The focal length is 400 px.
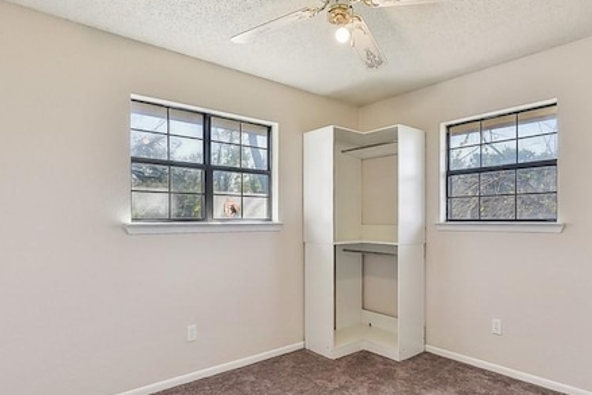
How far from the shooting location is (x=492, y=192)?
3405 mm

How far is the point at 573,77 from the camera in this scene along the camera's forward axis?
112 inches

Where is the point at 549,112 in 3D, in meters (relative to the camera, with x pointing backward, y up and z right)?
(-3.09, 0.66, 1.98)

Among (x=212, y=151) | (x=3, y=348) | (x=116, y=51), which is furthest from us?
(x=212, y=151)

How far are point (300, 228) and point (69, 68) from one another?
222 centimetres

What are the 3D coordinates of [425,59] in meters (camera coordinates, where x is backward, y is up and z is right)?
(-3.22, 1.09, 1.04)

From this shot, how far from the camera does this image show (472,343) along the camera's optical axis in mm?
3372

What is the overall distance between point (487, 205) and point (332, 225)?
1.36 metres

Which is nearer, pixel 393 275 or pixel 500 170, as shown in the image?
pixel 500 170

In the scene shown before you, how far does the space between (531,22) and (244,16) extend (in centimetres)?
185

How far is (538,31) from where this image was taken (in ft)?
8.94

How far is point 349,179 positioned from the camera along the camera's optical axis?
14.3ft

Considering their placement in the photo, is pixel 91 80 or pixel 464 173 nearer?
pixel 91 80

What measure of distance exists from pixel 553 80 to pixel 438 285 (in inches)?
75.5

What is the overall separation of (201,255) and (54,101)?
1.45m

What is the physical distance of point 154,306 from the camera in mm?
3013

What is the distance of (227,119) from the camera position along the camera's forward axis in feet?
11.7

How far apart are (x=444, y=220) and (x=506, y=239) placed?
1.98 feet

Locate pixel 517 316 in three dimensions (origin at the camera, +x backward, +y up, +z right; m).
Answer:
(-3.09, -0.95, 1.76)

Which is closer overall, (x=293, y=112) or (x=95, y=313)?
(x=95, y=313)

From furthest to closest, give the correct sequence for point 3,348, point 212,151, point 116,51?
point 212,151 > point 116,51 > point 3,348

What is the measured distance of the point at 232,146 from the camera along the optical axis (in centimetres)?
361

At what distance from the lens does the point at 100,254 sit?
9.16 ft
